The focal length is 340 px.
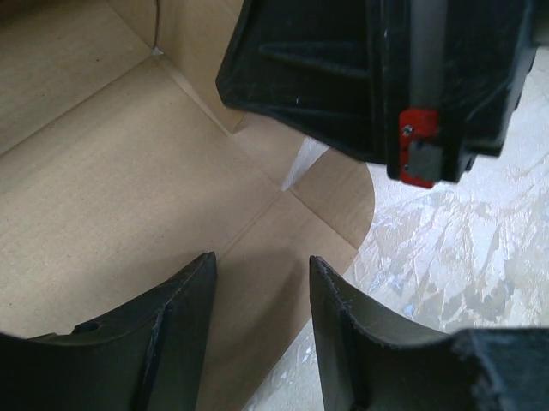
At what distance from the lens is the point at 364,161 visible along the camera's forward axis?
94 millimetres

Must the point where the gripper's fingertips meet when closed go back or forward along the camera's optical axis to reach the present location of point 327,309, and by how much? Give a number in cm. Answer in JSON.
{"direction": "back", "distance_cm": 5.0}

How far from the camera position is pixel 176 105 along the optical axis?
15.7 centimetres

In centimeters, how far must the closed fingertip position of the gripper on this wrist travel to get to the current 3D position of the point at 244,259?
1.2

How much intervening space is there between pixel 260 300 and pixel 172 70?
11.7 cm

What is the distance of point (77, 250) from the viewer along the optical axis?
0.13 m

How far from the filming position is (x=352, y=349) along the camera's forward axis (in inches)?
2.67

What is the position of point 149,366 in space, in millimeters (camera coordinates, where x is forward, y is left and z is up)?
(72, 28, -34)

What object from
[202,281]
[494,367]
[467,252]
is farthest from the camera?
[467,252]

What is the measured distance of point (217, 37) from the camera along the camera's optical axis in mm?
128

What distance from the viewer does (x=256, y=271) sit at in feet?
0.52

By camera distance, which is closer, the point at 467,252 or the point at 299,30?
the point at 299,30

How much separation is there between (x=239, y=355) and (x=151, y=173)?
0.297 feet

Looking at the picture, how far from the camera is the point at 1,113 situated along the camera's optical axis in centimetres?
13.1

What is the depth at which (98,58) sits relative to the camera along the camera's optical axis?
0.481 feet

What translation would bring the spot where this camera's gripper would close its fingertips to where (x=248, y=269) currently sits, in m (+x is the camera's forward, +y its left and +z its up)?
(0.008, 0.007, -0.004)

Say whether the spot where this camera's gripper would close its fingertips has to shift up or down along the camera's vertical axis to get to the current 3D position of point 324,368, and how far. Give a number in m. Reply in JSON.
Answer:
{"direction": "down", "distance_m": 0.026}

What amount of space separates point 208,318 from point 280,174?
0.257ft

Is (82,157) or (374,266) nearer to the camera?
(82,157)

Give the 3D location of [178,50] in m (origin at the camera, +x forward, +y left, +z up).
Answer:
(0.147, 0.045, 0.070)

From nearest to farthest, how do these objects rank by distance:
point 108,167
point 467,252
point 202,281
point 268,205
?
point 202,281 < point 108,167 < point 268,205 < point 467,252

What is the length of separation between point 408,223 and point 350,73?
0.425 feet

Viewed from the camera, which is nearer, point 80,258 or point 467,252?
point 80,258

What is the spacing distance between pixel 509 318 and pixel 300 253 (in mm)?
156

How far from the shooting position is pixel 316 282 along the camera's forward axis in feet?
0.41

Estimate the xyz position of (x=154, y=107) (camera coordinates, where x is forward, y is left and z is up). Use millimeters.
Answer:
(153, 58, 47)
